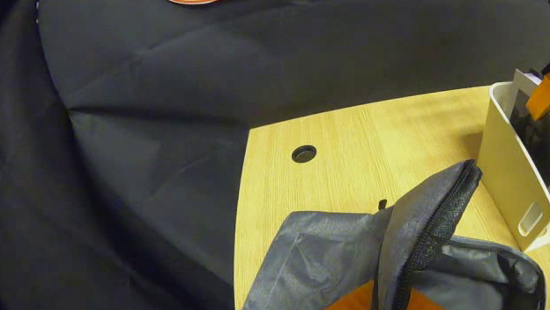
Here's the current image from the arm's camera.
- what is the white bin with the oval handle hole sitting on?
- the white bin is sitting on the light wooden tabletop.
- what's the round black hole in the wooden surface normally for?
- it's normally used for passing cables through the desk.
- Of the spot at pixel (159, 154) and the spot at pixel (453, 74), which one is farther from the camera?
- the spot at pixel (159, 154)
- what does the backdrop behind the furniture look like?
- black, wrinkled fabric-like material
